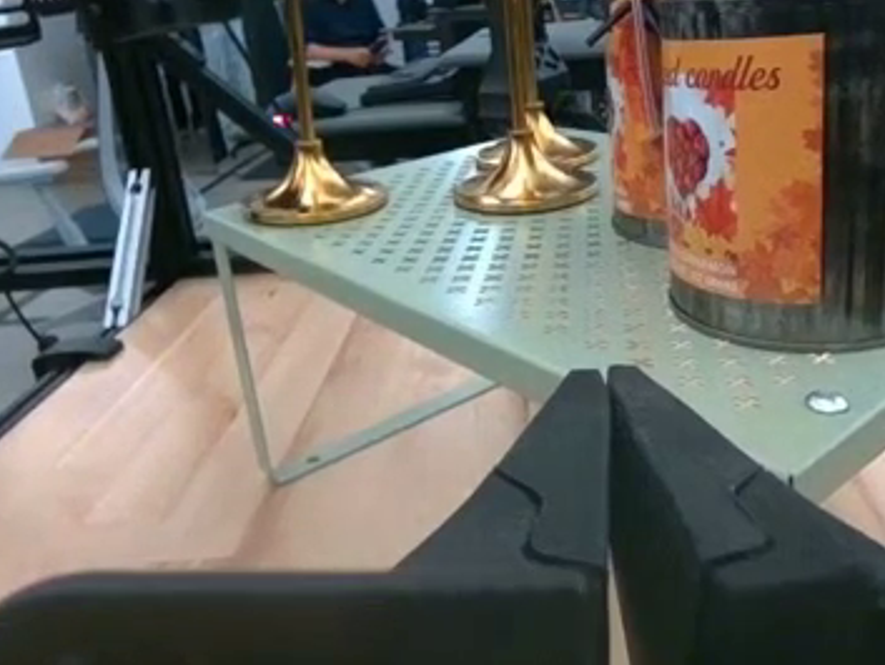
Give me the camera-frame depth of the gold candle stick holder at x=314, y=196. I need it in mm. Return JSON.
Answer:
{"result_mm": 365}
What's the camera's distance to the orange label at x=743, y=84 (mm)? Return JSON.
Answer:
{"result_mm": 171}
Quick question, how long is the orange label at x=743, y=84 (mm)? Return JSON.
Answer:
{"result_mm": 57}
